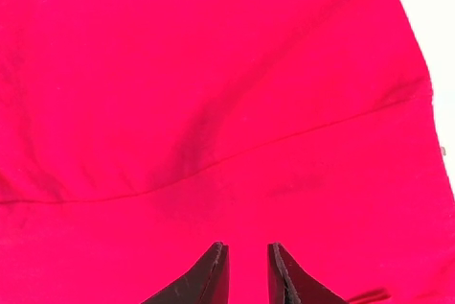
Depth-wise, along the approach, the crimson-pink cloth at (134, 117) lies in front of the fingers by 50 millimetres.
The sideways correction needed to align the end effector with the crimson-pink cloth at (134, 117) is 48 millimetres left.
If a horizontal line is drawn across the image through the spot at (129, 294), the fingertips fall above it.
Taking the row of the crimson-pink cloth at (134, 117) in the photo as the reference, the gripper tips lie below it.
